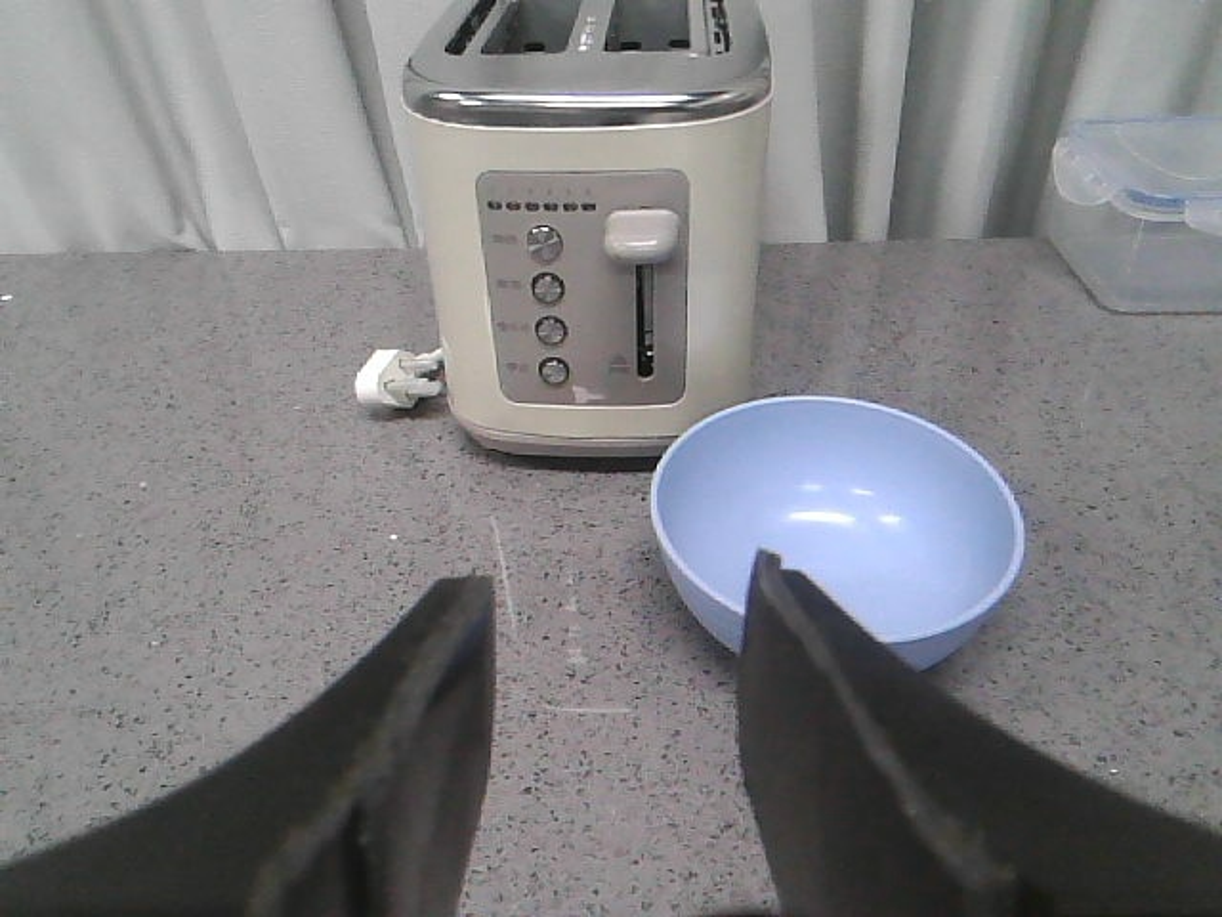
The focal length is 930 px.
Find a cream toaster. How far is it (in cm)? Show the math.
Pixel: (587, 134)
Opposite edges: (424, 227), (757, 227)
Span in the image = 757 − 424 = 333 px
Real span ≈ 13.5 cm
Depth = focal length × real span ÷ span in the image = 930 × 13.5 ÷ 333 = 37.7 cm
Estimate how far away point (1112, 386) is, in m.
0.490
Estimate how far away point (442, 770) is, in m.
0.091
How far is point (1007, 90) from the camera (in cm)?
60.3
